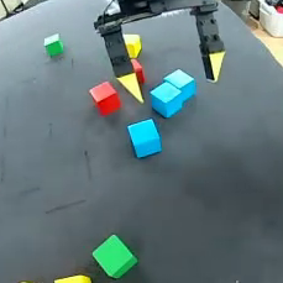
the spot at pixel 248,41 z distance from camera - 43.4 centimetres
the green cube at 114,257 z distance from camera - 22.8 centimetres
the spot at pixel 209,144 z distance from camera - 31.6 centimetres
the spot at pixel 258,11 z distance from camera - 173.7 centimetres
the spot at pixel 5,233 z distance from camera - 28.9 centimetres
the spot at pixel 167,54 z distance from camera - 42.8 centimetres
